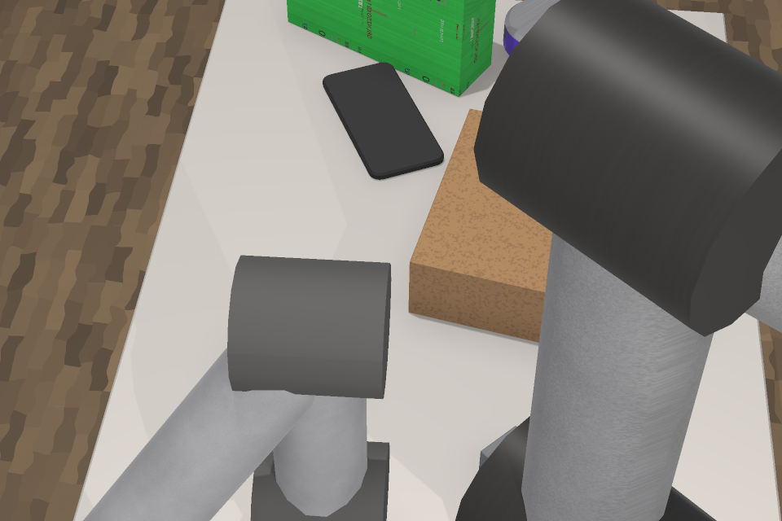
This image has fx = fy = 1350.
Prompt: Depth of the surface at (x=666, y=1) from the viewer?
1. 153.7 centimetres
2. 261.5 centimetres
Response: 2.

Prompt: Okay, how far behind the surface at (x=293, y=513) does the phone seen at (x=382, y=120) sit?
1. 66.1 centimetres
2. 45.1 centimetres
Response: 2.

Prompt: please estimate depth for the surface at (x=239, y=493)
1. 104.8 centimetres
2. 53.1 centimetres
3. 13.7 centimetres
4. 26.9 centimetres
Response: 1.

Prompt: Quick sanity check: the surface at (x=514, y=220) more than 200 centimetres out from the camera?
1. Yes
2. No
Response: 2.

Prompt: At what distance from the camera does the surface at (x=137, y=416) appear?
1. 229.9 centimetres
2. 109.6 centimetres
Response: 2.

